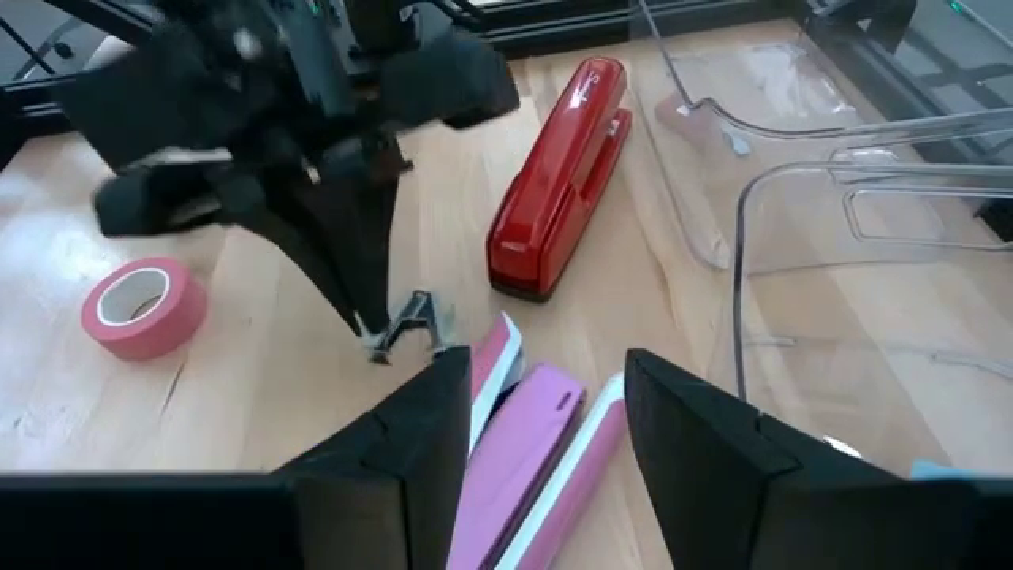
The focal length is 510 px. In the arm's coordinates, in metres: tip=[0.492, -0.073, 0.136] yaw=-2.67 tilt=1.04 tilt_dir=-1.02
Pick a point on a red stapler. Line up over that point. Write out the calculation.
Red stapler: at (562, 152)
Spot straight below the gripper: (569, 519)
Gap right in the image ~ 0.011 m
Gap up in the image ~ 0.189 m
Image right, in the arm's axes = (cos(yaw), sin(yaw)) = (cos(-2.67), sin(-2.67)) = (-0.891, -0.454)
Image up, in the arm's axes = (-sin(yaw), cos(yaw)) = (0.454, -0.891)
Move = gap right * image right + gap up * image up = 0.011 * (-0.891, -0.454) + 0.189 * (0.454, -0.891) = (0.076, -0.173) m
New position = tip + move = (0.492, -0.073) + (0.076, -0.173) = (0.568, -0.246) m
Distance to move = sqrt(0.076**2 + (-0.173)**2) = 0.189 m
Already lined up (within 0.02 m)? 0.189 >= 0.02, so no
